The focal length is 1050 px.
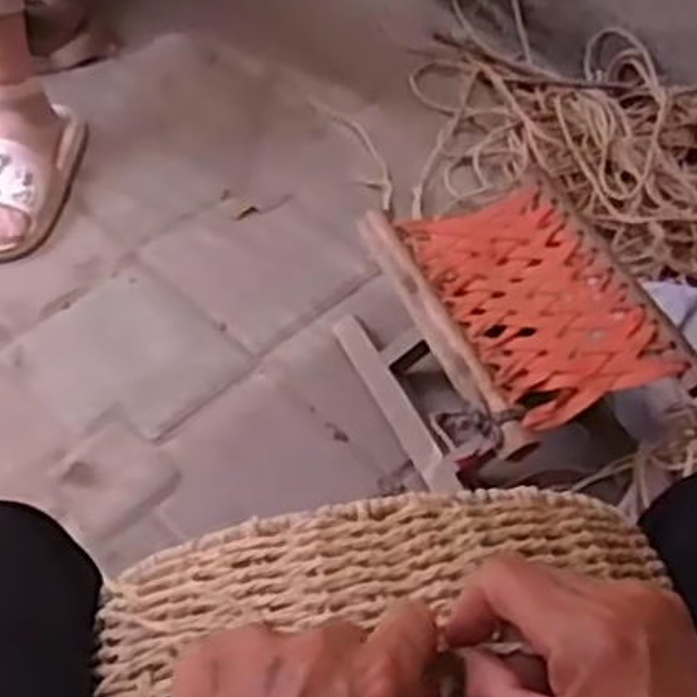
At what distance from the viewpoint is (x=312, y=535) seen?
435 millimetres

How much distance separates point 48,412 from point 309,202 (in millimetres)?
443

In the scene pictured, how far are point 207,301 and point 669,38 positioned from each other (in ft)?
2.321

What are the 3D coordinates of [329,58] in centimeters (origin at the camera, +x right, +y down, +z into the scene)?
(-2.9, -41.1, 152.8)

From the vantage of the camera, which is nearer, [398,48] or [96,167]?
[96,167]

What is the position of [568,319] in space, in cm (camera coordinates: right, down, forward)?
(20.9, -2.6, 101.7)

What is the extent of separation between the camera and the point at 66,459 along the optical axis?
1039 mm

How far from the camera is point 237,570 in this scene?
0.439 m

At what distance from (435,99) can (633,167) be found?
0.286m

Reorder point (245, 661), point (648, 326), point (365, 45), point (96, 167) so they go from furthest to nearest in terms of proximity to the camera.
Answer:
point (365, 45) → point (96, 167) → point (648, 326) → point (245, 661)

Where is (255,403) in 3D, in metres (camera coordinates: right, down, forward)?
(-0.099, 0.059, 1.102)

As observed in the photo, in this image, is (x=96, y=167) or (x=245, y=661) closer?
(x=245, y=661)

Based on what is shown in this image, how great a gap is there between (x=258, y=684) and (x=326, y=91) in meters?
1.234

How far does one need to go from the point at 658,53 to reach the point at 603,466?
616mm

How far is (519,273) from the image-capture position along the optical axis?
1054mm

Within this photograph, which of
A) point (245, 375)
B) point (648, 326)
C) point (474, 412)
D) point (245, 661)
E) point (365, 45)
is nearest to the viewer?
point (245, 661)

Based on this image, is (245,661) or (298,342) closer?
(245,661)

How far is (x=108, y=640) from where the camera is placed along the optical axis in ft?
1.529

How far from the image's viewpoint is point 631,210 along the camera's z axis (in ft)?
4.519

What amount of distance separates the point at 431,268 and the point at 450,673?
66.0 cm

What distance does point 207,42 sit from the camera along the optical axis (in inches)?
59.28

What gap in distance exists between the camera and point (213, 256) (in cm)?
124.3

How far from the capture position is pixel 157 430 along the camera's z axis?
3.538ft
